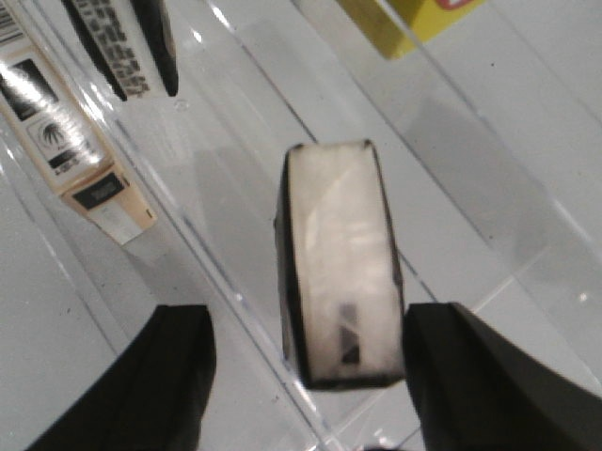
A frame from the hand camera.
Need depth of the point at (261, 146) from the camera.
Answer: 0.272 m
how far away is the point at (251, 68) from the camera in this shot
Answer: 0.285 m
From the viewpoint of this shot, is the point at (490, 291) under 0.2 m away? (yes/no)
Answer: no
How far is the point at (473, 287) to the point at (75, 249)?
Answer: 0.219 m
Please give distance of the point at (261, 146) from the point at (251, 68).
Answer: 0.052 m
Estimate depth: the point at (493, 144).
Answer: 0.116 m
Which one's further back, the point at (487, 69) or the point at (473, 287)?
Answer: the point at (487, 69)
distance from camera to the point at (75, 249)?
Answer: 0.243 m
